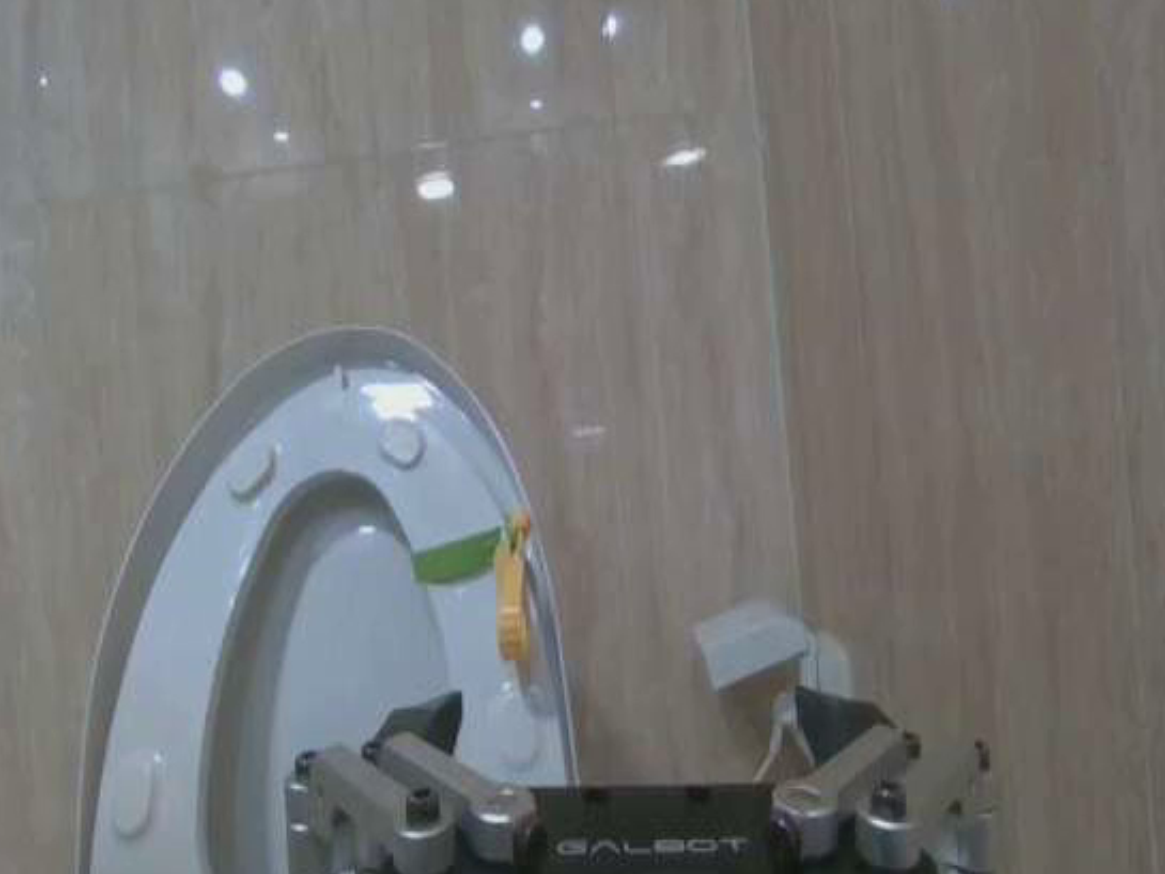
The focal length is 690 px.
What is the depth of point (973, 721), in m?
0.589
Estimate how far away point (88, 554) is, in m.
0.858
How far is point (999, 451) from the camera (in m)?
0.525
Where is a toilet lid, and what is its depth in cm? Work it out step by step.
Position in the image: (283, 616)
Edge pixels: (97, 665), (563, 665)
Size in pixels = 563 − 97 = 466 px
Actual size ≈ 37.1 cm
Distance = focal length × actual size ÷ size in pixels = 690 × 37.1 ÷ 466 = 54.9 cm
